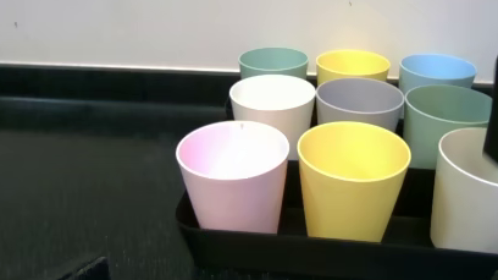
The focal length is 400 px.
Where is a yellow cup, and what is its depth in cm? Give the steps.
Location: (354, 182)
Edge pixels: (301, 176), (402, 185)
Span in the image = √((402 − 301)² + (185 − 176)²) = 101 px
Actual span ≈ 7.2 cm
Distance = focal length × actual span ÷ span in the image = 400 × 7.2 ÷ 101 = 28.5 cm
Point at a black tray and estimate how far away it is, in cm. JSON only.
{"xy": [372, 261], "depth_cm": 28.7}
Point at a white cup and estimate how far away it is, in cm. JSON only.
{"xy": [494, 193], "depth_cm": 26.0}
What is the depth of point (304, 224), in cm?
35.6
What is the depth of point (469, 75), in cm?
42.6
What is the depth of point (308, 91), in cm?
38.9
